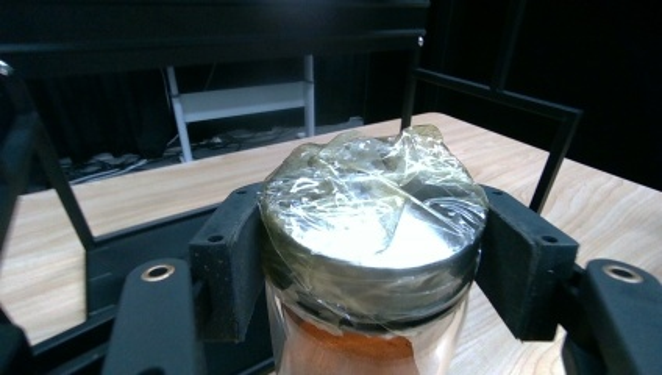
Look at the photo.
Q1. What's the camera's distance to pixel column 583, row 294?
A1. 6.2 centimetres

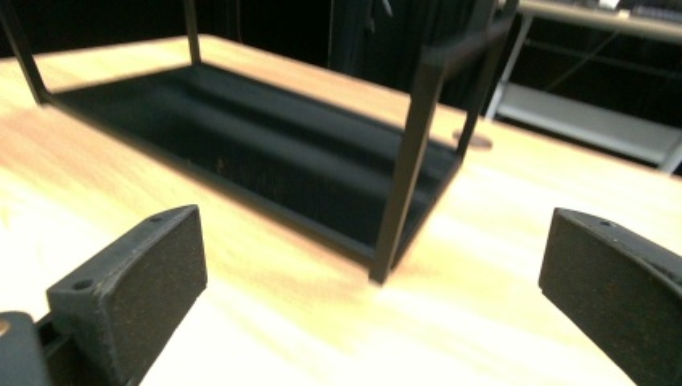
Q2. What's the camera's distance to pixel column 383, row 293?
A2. 17.2 centimetres

